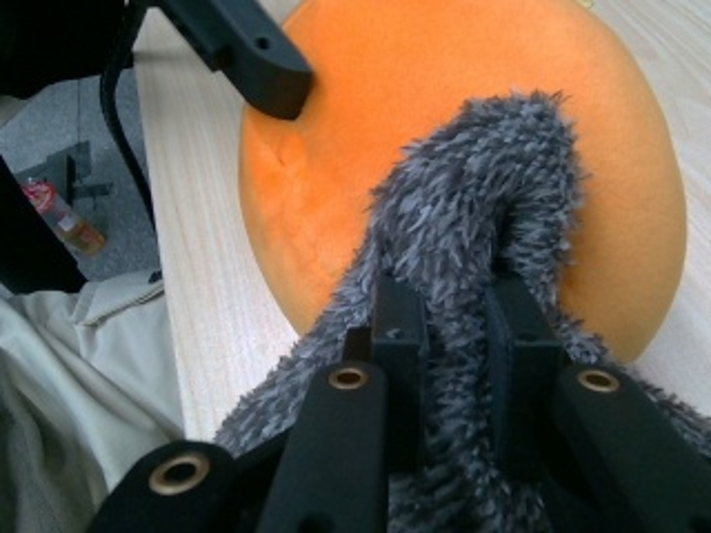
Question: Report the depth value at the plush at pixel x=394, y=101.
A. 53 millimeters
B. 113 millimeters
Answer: B

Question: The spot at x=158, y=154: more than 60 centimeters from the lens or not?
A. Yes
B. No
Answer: B

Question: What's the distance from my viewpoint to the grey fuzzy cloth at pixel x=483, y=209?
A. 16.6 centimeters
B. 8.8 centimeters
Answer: B

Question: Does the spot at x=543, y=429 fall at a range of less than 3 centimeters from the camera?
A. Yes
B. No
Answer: B

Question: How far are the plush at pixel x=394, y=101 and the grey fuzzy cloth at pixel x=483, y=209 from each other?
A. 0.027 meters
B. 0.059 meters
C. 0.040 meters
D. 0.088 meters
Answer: C

